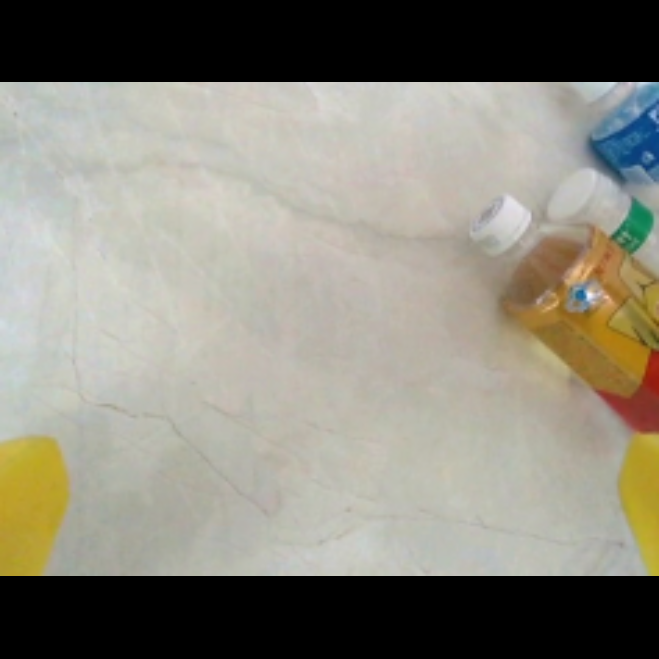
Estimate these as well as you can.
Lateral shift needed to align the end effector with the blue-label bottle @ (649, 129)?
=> Right: 20 cm.
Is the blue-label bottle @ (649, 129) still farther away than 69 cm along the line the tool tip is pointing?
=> No.
